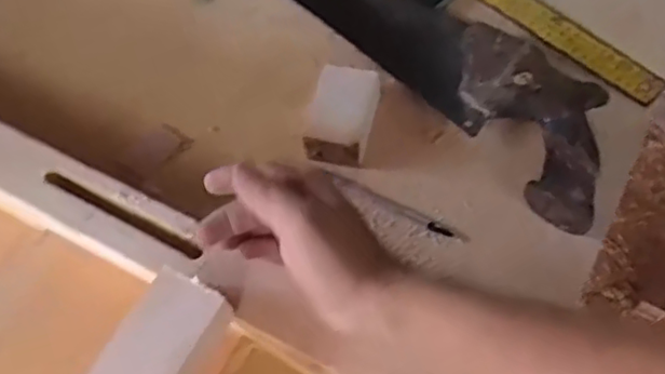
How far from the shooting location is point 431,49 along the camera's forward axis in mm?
646

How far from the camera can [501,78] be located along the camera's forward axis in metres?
0.61

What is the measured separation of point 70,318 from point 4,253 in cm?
10.2

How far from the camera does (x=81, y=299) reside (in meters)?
0.53

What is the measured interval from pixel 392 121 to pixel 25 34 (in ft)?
1.31

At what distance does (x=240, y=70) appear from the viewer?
0.68 m

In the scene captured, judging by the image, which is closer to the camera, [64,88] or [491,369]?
[491,369]

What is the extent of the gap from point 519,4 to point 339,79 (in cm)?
20.1

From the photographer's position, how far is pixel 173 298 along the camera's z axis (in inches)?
17.97

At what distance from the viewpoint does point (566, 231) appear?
1.822 ft

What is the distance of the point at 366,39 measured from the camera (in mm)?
667

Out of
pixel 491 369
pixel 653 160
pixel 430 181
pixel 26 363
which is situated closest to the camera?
pixel 491 369

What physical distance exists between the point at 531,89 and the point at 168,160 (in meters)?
0.33

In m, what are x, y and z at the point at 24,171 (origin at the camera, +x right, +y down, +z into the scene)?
(-0.248, -0.013, 0.556)

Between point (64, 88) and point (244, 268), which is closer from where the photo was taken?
point (244, 268)

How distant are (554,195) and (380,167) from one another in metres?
0.15

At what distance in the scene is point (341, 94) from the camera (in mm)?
615

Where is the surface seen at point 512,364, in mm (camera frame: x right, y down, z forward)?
(95, 93, 364)

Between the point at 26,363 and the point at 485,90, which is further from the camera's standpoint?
the point at 485,90

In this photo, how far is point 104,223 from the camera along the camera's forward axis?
1.730 feet

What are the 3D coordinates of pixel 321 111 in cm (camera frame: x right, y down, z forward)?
(-1.0, -6.7, 61.4)

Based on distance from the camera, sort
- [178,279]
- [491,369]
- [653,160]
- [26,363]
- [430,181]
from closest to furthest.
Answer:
[491,369] < [178,279] < [26,363] < [430,181] < [653,160]

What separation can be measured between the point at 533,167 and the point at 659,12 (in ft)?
0.71
